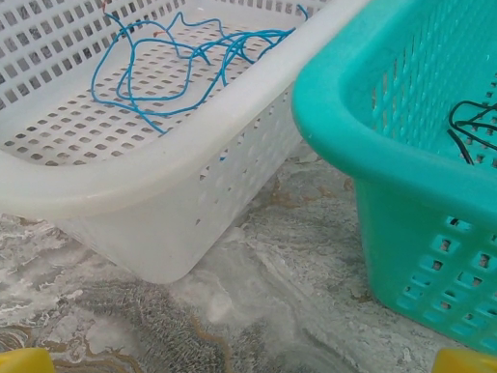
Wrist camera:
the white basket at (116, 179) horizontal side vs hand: left
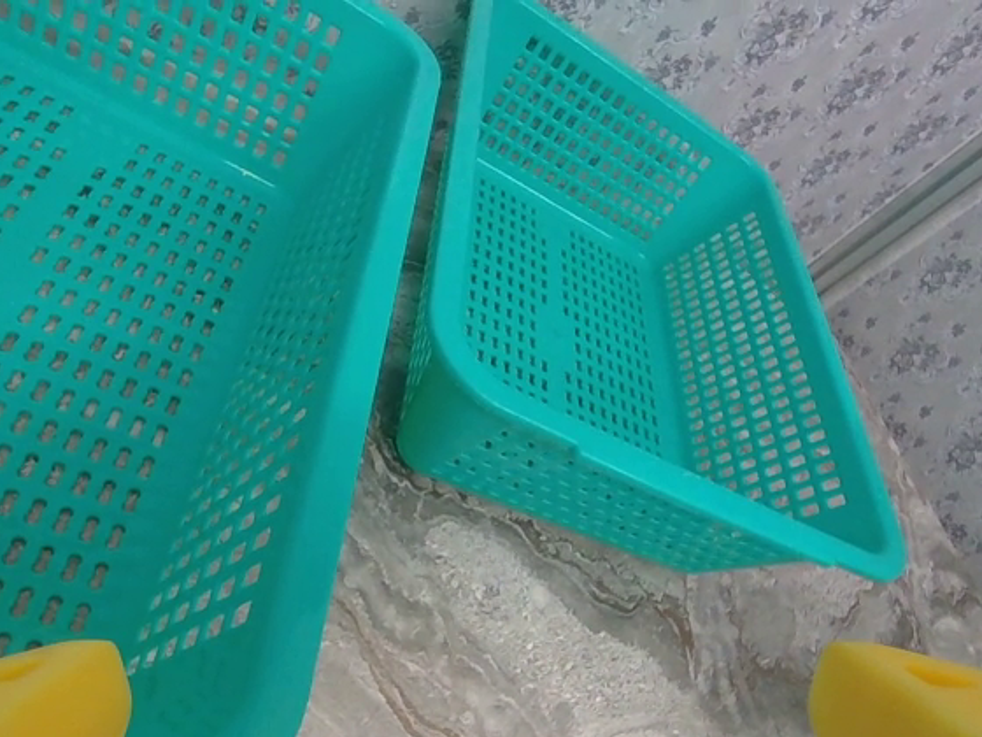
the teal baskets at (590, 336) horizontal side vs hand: right
